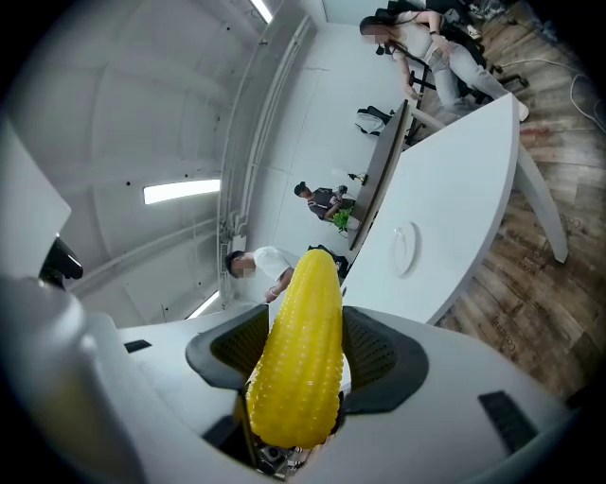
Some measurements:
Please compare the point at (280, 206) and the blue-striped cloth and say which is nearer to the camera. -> I can't spot any blue-striped cloth.
